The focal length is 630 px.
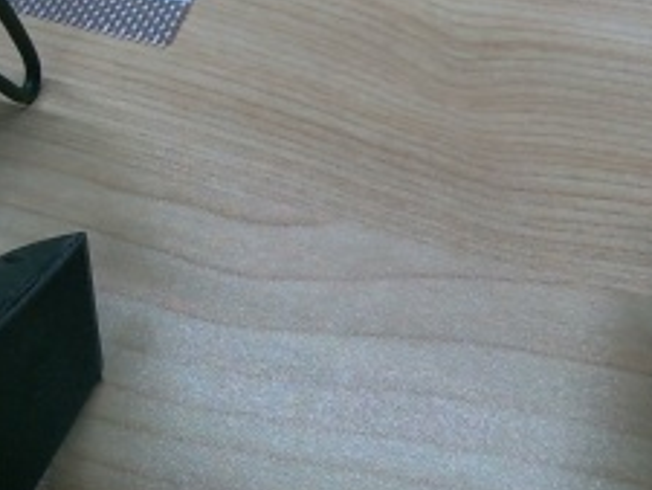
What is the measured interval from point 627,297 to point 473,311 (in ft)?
0.086

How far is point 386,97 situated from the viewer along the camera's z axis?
0.122 metres

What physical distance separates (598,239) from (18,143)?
0.352 ft

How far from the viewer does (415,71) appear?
0.410 feet

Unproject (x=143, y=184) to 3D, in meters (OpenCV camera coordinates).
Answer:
(-0.033, -0.011, 0.114)

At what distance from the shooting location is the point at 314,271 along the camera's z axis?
107 mm

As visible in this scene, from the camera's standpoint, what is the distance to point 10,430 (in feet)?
0.216

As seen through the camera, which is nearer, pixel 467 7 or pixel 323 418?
pixel 323 418

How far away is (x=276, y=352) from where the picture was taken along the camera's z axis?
3.98 inches

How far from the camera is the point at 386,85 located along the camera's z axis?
123 mm

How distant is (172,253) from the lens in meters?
0.108

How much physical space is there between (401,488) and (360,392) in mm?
15

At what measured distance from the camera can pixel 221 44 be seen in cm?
12.8

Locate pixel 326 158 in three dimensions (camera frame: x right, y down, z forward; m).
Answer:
(0.000, -0.016, 0.116)

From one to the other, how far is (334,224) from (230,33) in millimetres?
49

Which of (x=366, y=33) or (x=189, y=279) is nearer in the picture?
(x=189, y=279)

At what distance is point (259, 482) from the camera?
93 millimetres

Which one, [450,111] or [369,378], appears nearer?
[369,378]

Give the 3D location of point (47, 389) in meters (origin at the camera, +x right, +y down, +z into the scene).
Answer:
(-0.032, 0.017, 0.073)

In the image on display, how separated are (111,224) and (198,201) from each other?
0.051 ft

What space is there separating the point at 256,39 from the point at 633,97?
0.076 meters
